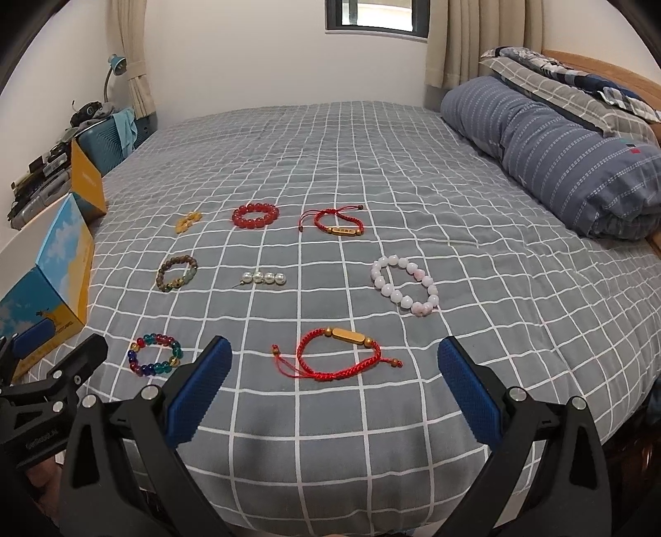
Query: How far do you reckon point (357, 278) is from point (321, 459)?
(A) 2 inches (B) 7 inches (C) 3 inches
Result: (B) 7 inches
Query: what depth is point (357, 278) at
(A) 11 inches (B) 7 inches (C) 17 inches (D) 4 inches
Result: (A) 11 inches
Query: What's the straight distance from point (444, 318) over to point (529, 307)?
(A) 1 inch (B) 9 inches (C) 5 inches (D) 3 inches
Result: (C) 5 inches
